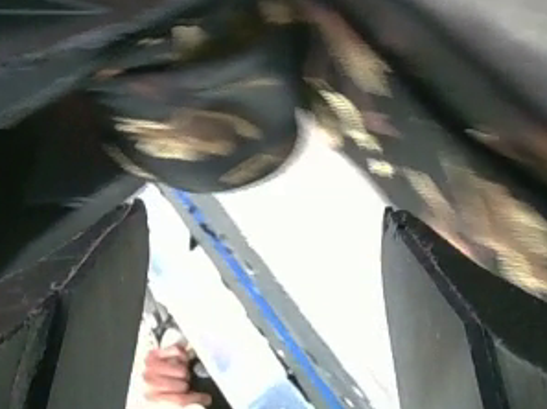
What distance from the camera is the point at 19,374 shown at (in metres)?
0.077

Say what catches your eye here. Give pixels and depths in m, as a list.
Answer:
- coil (209, 128): 0.177 m

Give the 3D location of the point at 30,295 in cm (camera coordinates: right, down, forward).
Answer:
(-3.1, 1.2, 9.5)

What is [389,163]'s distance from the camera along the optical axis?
174 millimetres

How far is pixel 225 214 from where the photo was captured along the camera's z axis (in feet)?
1.279

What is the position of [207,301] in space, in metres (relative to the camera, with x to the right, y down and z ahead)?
(-0.054, 0.077, 0.593)

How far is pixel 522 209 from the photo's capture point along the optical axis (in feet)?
0.449

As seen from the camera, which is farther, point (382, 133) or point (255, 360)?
point (255, 360)

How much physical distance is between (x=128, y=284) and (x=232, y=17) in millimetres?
74

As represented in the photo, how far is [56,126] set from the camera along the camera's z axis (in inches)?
8.22

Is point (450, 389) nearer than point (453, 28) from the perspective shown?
Yes

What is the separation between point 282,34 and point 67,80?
52 millimetres

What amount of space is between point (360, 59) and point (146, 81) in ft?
0.165

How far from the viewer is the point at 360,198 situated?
0.223 metres

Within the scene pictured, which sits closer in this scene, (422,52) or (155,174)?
(422,52)

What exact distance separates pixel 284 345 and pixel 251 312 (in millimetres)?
42

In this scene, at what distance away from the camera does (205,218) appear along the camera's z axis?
43.5 cm

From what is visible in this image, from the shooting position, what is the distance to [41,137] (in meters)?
0.208
